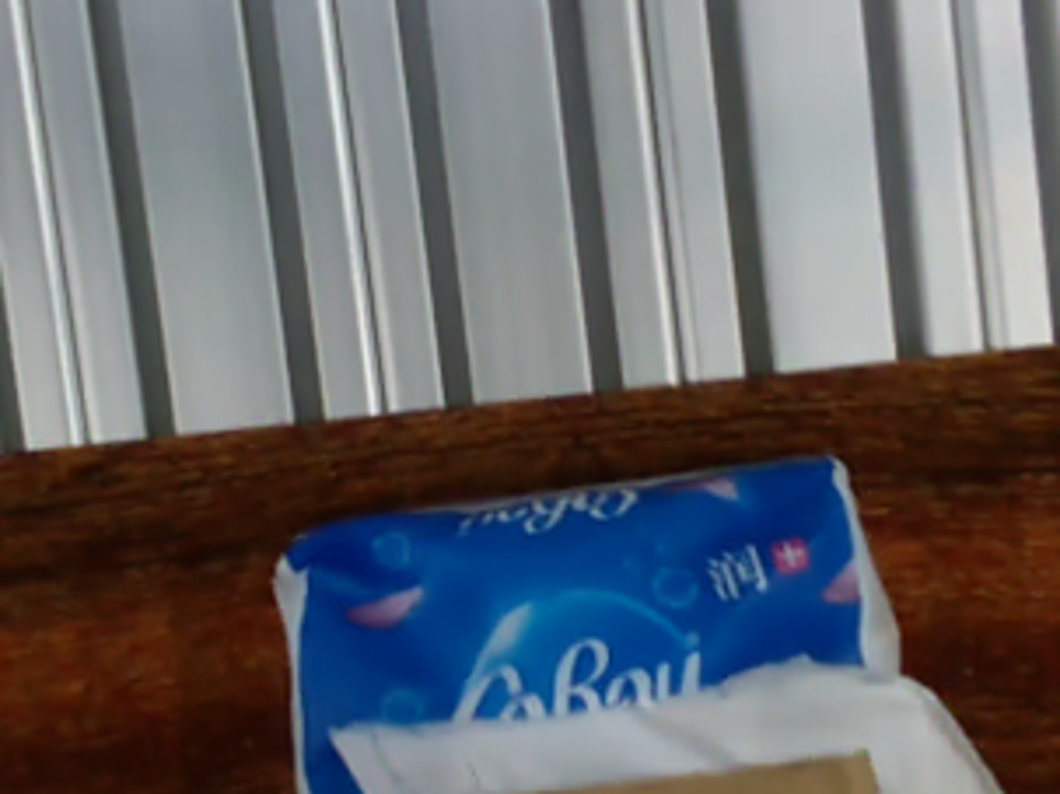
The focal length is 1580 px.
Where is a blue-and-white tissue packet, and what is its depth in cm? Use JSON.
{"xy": [547, 606], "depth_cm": 37.0}
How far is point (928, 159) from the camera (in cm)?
41.0
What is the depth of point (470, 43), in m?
0.411
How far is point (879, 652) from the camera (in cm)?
37.4
